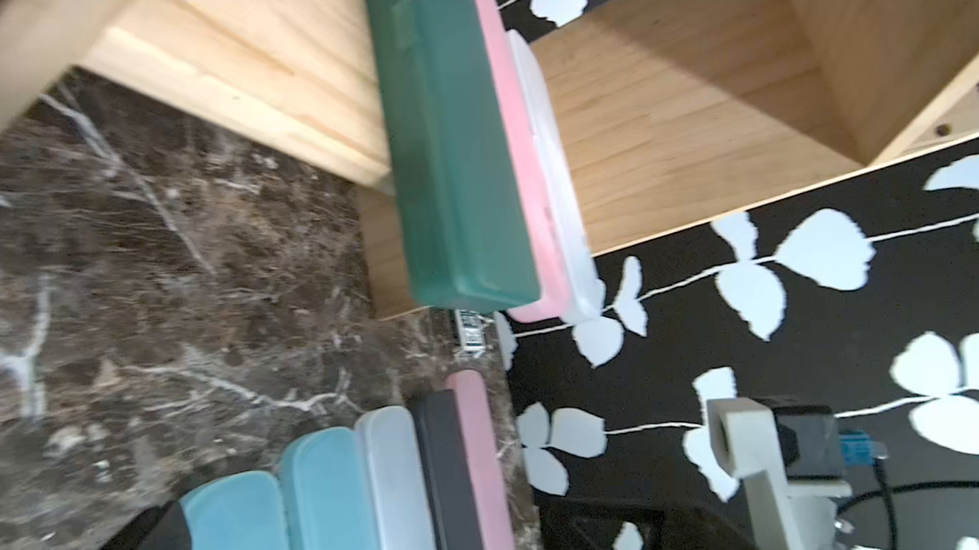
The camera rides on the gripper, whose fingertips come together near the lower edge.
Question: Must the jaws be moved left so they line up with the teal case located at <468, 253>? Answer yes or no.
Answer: no

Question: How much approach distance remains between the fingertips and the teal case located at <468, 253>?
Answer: approx. 8.3cm

